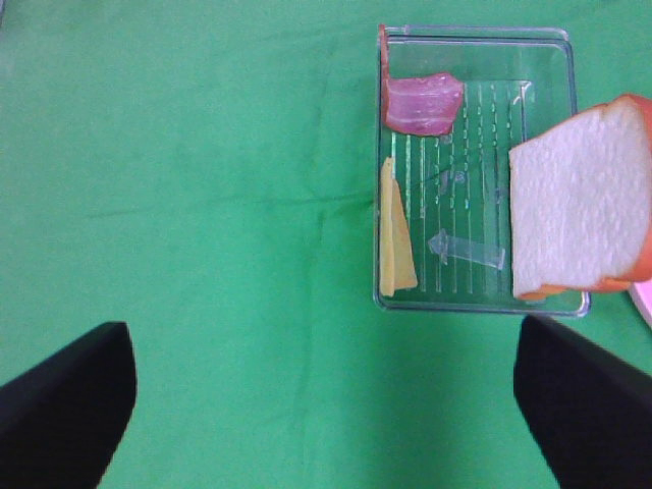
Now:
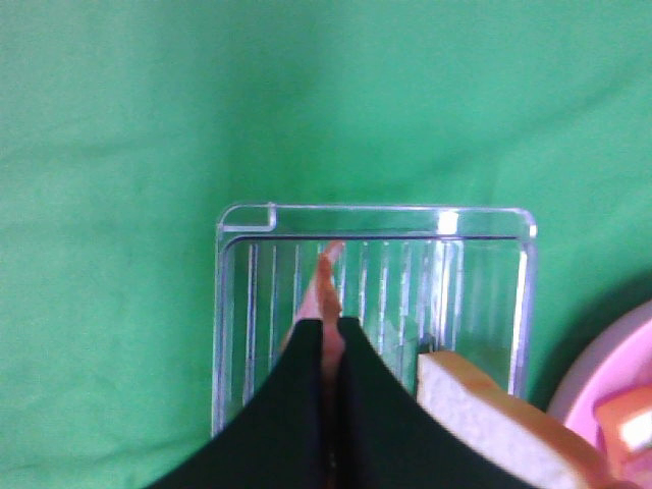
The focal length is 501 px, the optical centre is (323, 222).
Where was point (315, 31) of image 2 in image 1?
out of view
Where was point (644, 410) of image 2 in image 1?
out of view
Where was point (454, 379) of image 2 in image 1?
[530, 143]
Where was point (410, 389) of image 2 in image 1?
[504, 183]
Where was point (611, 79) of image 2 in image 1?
out of view
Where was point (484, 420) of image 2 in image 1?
[548, 144]
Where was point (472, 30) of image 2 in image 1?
out of view
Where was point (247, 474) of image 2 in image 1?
on the gripper
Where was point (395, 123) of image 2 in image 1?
out of view
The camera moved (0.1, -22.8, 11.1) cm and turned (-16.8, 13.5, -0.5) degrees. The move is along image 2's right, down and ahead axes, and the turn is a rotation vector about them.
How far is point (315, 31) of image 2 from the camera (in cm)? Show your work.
Same point in image 1: out of view, so can't triangulate
Estimated depth ≈ 23.1 cm
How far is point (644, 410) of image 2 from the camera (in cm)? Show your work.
Same point in image 1: out of view, so can't triangulate
Estimated depth ≈ 27.5 cm
